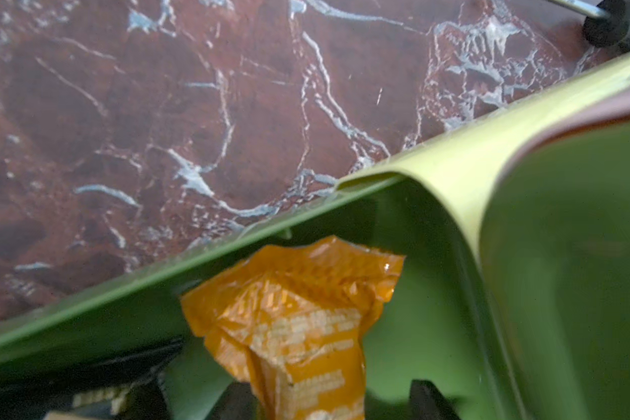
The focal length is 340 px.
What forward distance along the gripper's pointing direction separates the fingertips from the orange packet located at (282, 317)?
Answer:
0.01 m
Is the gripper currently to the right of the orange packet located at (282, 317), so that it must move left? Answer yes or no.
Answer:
yes
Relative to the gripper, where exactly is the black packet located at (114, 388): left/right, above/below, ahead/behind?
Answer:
0.06 m to the left; 0.01 m up; 0.00 m back
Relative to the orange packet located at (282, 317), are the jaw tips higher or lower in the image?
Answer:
lower
